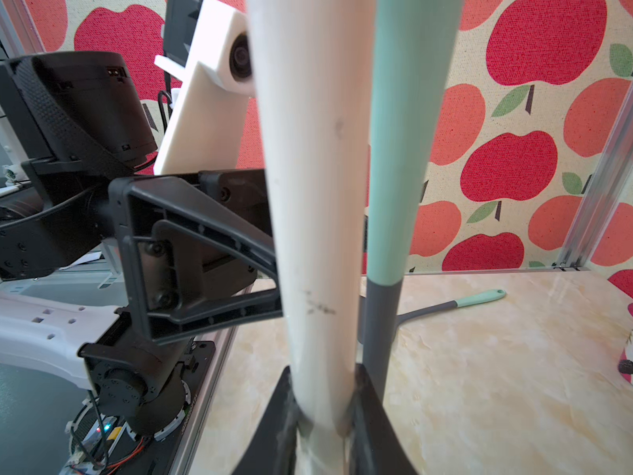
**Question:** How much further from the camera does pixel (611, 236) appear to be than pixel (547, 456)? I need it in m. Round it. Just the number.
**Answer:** 0.23

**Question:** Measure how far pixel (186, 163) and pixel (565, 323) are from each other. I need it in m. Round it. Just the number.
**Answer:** 0.59

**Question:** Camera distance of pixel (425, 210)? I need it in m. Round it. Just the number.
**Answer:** 0.56

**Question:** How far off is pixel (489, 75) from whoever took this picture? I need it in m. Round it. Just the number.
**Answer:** 0.44

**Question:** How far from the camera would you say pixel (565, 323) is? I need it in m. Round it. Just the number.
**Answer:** 0.44

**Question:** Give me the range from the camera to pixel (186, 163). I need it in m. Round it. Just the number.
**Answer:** 0.14

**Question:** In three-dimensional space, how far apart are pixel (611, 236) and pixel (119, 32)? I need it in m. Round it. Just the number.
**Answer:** 0.97

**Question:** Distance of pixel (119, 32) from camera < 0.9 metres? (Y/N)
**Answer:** Y.

